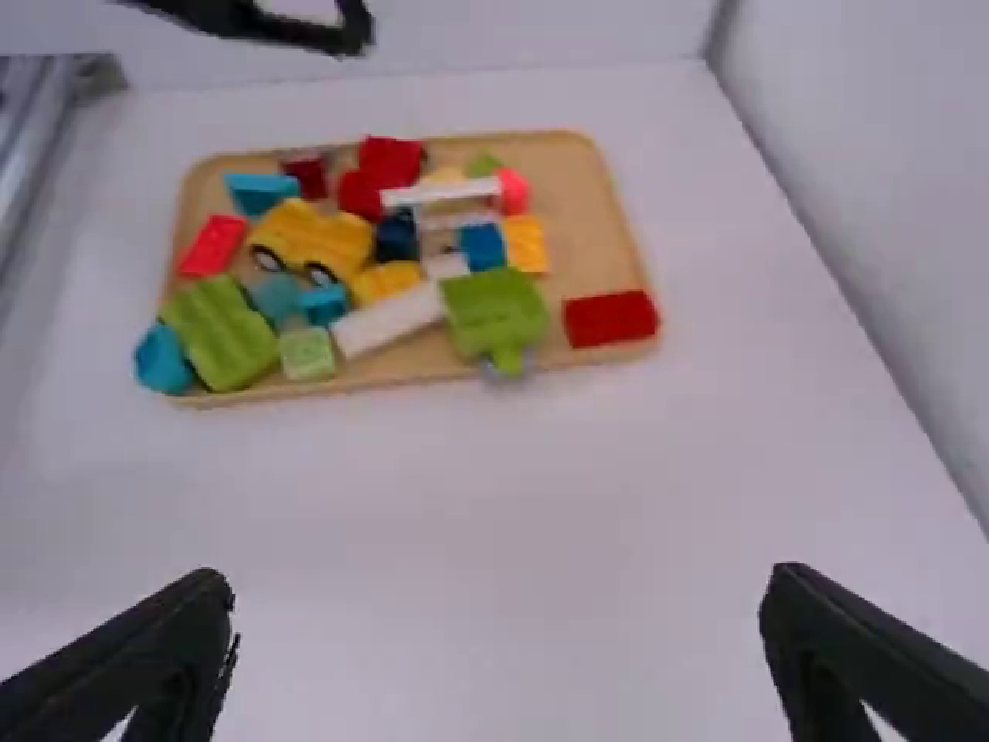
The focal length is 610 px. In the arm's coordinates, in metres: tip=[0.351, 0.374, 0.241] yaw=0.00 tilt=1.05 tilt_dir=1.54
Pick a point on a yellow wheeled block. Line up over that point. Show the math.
Yellow wheeled block: at (312, 241)
Spot straight below the gripper: (478, 735)
Error right in the image: about -0.136 m
Error up in the image: about 0.339 m
Image right, in the arm's axes = (cos(yaw), sin(yaw)) = (cos(0.00), sin(0.00)) = (1.000, 0.000)
Image up, in the arm's axes = (-sin(yaw), cos(yaw)) = (0.000, 1.000)
Move = error right * image right + error up * image up = -0.136 * (1.000, 0.000) + 0.339 * (0.000, 1.000) = (-0.136, 0.339) m
Goal = tip + move = (0.351, 0.374) + (-0.136, 0.339) = (0.215, 0.713) m
Length of the move = sqrt((-0.136)^2 + 0.339^2) = 0.365 m
Lined up to begin with (within 0.02 m)? 0.365 >= 0.02, so no
